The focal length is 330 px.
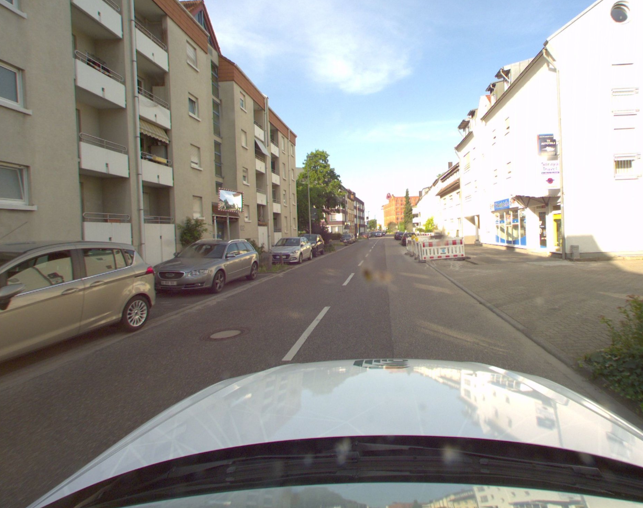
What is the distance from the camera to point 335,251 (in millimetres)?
30321

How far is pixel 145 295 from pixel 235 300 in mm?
2393

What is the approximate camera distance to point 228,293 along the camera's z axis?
33.0 feet

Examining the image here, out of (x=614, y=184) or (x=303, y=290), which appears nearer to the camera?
(x=303, y=290)

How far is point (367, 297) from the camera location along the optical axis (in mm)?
8024

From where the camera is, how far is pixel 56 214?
1192 cm

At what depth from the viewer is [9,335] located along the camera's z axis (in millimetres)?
4629

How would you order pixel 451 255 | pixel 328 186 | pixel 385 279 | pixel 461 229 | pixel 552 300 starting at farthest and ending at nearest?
pixel 328 186 > pixel 461 229 > pixel 451 255 > pixel 385 279 > pixel 552 300

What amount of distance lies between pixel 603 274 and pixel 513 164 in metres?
11.2

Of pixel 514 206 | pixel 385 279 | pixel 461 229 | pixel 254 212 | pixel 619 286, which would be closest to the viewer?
pixel 619 286

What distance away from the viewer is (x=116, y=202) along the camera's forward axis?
15.1 m

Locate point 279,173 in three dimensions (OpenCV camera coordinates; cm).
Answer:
(-390, -802, 3413)

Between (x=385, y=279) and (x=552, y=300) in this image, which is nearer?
(x=552, y=300)

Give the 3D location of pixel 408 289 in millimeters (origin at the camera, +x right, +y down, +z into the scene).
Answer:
(2398, 940, 8870)

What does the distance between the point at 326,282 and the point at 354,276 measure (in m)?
1.46

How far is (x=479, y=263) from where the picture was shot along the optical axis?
44.4 feet

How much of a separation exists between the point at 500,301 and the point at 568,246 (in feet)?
30.1

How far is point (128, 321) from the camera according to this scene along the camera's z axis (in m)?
6.42

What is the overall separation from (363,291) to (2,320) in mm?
6359

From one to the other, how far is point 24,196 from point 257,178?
65.4 feet

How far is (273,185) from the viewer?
34.3 m

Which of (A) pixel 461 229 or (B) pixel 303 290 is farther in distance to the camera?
(A) pixel 461 229

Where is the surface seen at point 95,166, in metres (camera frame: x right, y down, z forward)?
(-7.89, -3.15, 13.29)
